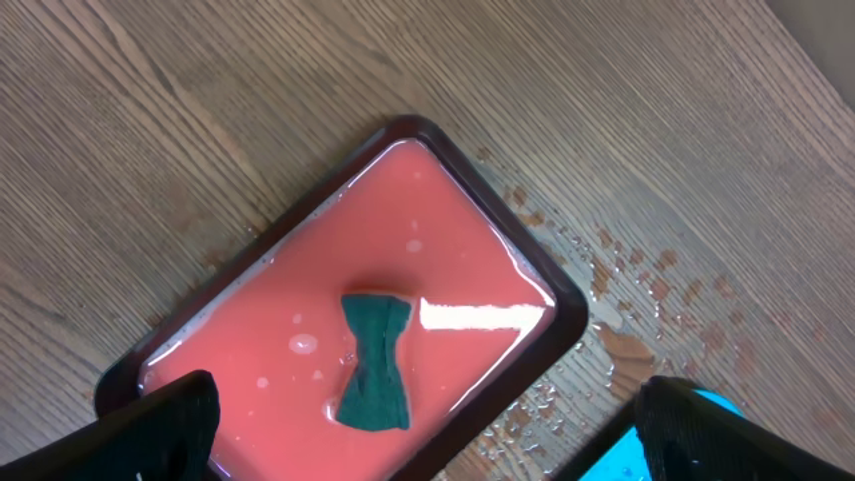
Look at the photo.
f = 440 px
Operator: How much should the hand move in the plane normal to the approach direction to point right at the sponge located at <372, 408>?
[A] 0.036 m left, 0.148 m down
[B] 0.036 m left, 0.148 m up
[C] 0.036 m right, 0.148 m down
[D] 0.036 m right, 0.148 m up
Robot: A
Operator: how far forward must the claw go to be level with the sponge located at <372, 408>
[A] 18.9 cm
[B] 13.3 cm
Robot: B
